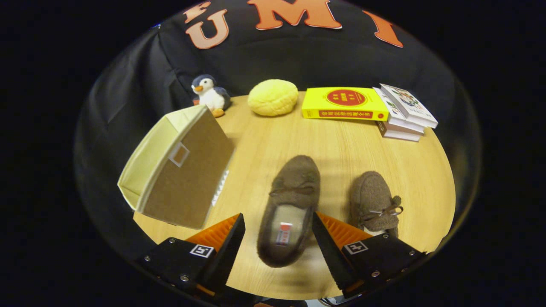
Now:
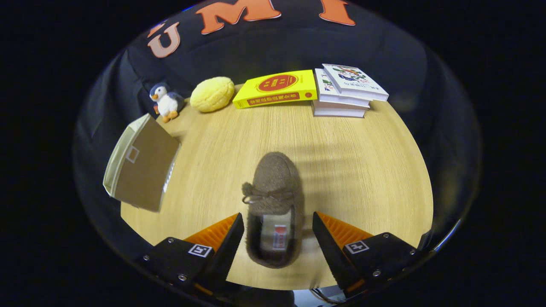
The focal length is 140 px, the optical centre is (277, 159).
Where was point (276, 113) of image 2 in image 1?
[348, 129]
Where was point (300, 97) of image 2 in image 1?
[373, 117]
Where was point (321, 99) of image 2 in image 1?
[390, 121]
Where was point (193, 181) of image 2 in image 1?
[260, 195]
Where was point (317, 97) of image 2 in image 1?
[387, 118]
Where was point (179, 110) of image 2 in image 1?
[224, 109]
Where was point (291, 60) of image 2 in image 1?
[348, 75]
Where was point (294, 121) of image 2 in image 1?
[368, 140]
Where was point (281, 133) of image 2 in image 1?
[360, 151]
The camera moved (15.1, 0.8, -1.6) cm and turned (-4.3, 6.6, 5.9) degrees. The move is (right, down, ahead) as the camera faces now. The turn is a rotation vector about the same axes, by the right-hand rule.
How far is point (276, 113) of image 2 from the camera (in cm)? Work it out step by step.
Same point in image 1: (348, 129)
Lens distortion: too large to triangulate
Estimated depth ≈ 37.1 cm
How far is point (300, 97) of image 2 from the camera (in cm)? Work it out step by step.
Same point in image 1: (373, 117)
Lens distortion: too large to triangulate
Estimated depth ≈ 34.4 cm
